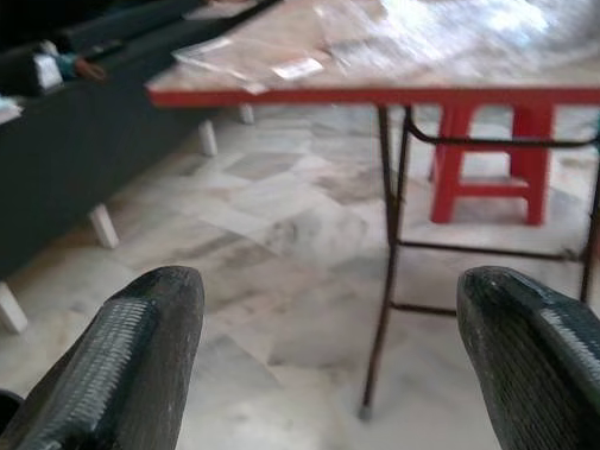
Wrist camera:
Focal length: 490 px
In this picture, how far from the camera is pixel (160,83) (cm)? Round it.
54 cm
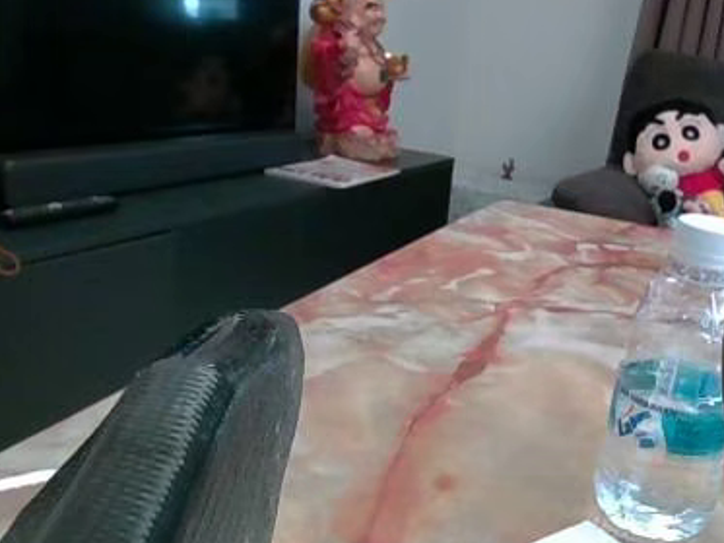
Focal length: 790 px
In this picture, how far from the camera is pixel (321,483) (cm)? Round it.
35 cm
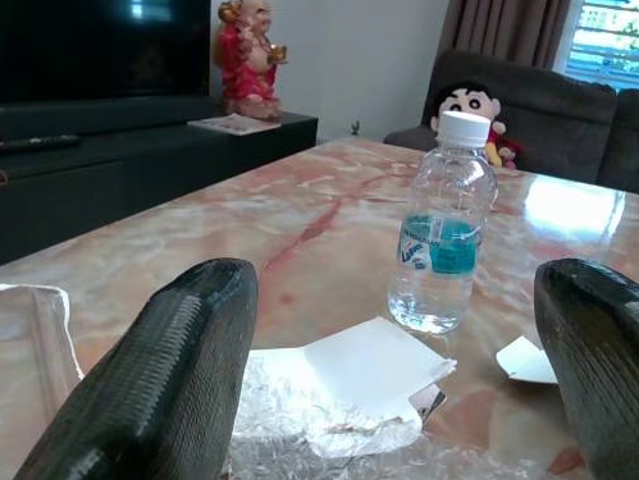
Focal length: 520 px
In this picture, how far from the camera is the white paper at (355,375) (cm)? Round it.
24 cm
